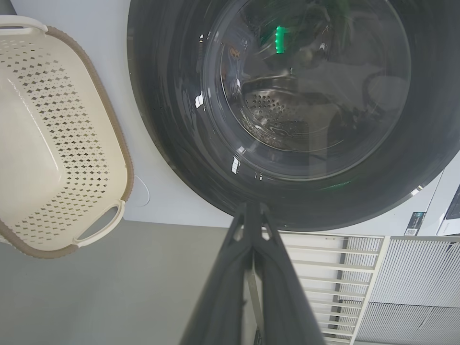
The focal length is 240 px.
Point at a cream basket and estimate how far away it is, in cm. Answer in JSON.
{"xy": [42, 175], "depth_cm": 41.6}
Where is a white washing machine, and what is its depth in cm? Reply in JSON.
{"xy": [332, 111], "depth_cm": 36.2}
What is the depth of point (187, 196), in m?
0.49
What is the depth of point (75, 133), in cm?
41.6
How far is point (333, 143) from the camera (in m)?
0.39
